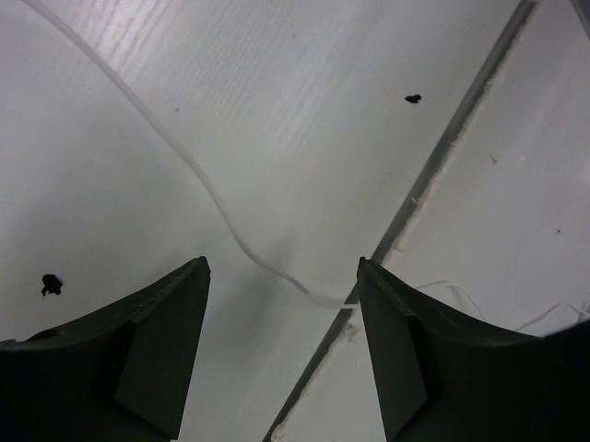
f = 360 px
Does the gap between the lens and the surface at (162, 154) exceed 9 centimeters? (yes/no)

Yes.

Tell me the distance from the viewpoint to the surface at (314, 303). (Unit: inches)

Close to 9.6 inches.

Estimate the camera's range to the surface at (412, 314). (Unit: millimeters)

Depth: 86 millimeters.

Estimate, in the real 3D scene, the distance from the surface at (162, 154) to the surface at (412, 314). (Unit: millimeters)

Looks like 142 millimeters.

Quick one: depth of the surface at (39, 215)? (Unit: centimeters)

Its depth is about 16.2 centimeters.

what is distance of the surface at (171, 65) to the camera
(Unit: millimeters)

Depth: 168 millimeters.

